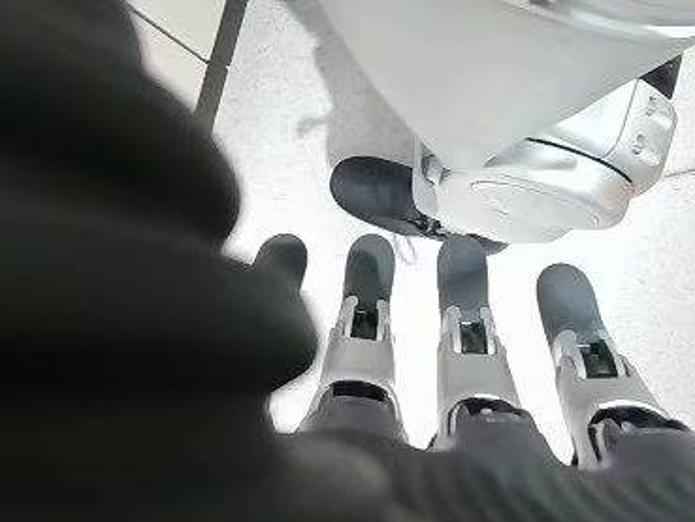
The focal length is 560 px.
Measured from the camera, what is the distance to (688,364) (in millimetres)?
517

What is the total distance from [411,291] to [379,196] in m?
0.10

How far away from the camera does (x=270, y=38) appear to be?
0.50 metres

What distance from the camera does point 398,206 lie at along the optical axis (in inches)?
19.13

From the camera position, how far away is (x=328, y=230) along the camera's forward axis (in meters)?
0.51

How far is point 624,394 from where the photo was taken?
0.09m

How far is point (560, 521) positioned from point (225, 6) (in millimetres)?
492

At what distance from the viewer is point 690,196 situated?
503 mm

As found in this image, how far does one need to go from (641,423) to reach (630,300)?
0.49 metres

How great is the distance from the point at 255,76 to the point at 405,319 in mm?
262

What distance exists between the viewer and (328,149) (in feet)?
1.66

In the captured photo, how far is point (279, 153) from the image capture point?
506 millimetres

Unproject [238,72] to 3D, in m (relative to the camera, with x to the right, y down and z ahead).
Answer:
(-0.099, -0.170, 0.503)

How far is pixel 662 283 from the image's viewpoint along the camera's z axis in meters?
0.51

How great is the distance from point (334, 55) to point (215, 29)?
0.11m

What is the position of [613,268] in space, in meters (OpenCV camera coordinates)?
(0.249, 0.008, 0.515)

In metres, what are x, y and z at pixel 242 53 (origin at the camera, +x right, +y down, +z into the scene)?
(-0.095, -0.187, 0.502)

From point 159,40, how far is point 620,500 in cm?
41.0
